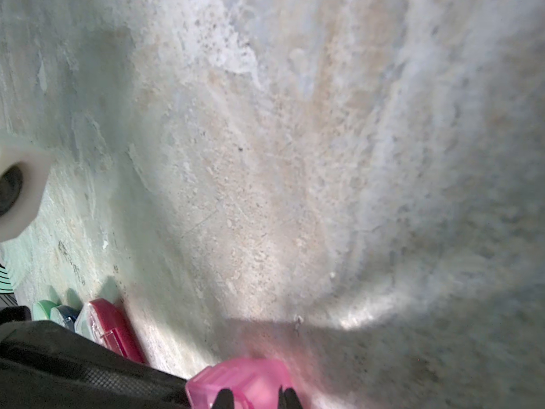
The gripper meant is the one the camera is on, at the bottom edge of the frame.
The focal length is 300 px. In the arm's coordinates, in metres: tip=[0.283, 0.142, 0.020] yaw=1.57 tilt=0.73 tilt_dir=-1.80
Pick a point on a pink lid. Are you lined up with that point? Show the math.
Pink lid: at (251, 377)
Where the gripper would land if it went straight down: (258, 395)
Offset right in the image ~ -0.005 m
Offset up in the image ~ 0.002 m
Image right, in the arm's axes = (cos(yaw), sin(yaw)) = (cos(1.57), sin(1.57)) = (0.001, 1.000)
Image up, in the arm's axes = (-sin(yaw), cos(yaw)) = (-1.000, 0.001)
Move = offset right * image right + offset up * image up = -0.005 * (0.001, 1.000) + 0.002 * (-1.000, 0.001) = (-0.002, -0.005) m
New position = tip + move = (0.283, 0.142) + (-0.002, -0.005) = (0.281, 0.137) m
Length of the move = sqrt((-0.002)**2 + (-0.005)**2) = 0.005 m
Lined up (within 0.02 m)? 0.005 < 0.02, so yes
